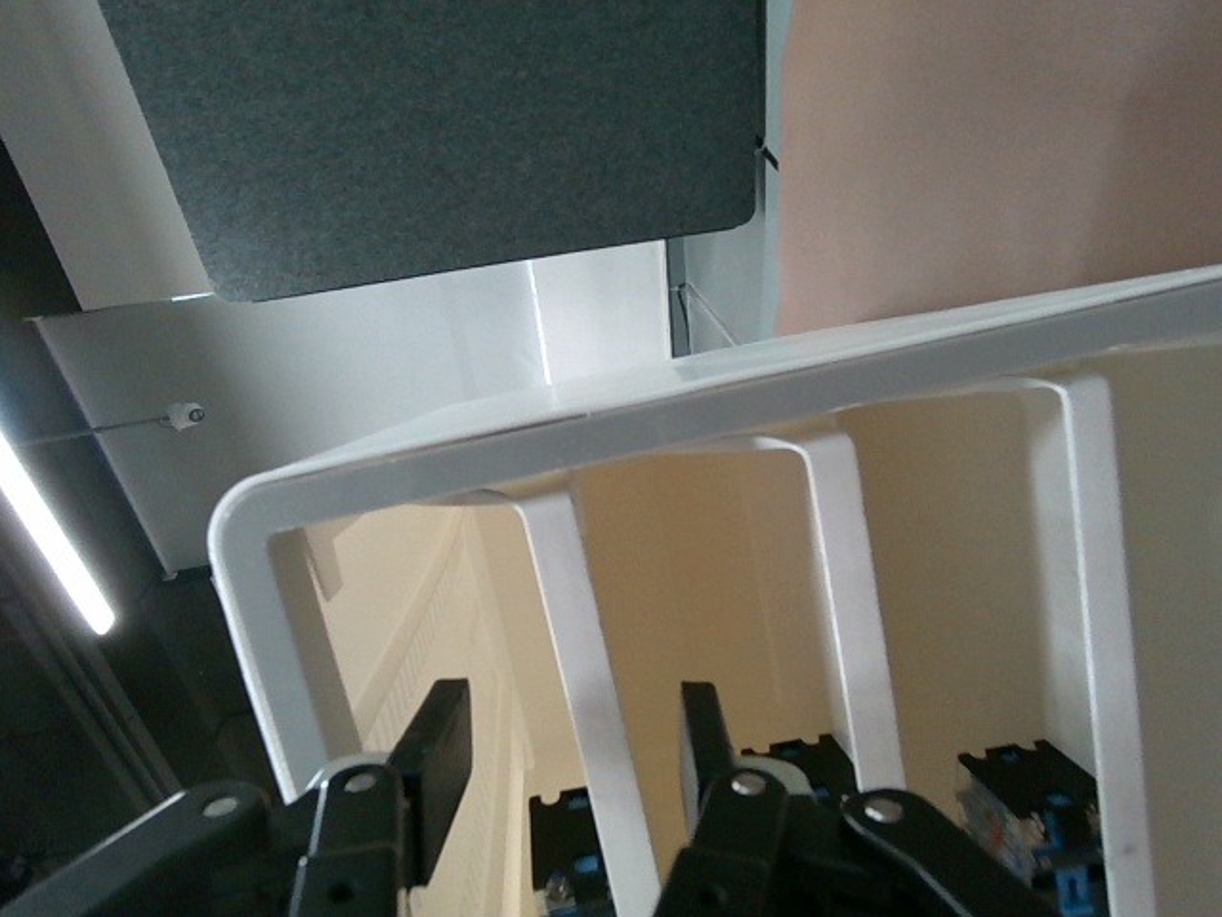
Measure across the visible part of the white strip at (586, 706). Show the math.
True size ≈ 1.2 cm
Edges: (569, 711), (617, 699)
Size in pixels = √((617 - 569)² + (711 - 699)²) = 49 px
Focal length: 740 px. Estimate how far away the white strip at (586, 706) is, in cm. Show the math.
Depth = focal length · true size / size in pixels = 740 · 1.2 / 49 = 18.1 cm
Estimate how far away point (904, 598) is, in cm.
21.1
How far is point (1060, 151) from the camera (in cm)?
29.6
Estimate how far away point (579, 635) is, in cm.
16.9
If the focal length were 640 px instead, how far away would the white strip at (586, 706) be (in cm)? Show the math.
Depth = focal length · true size / size in pixels = 640 · 1.2 / 49 = 15.7 cm
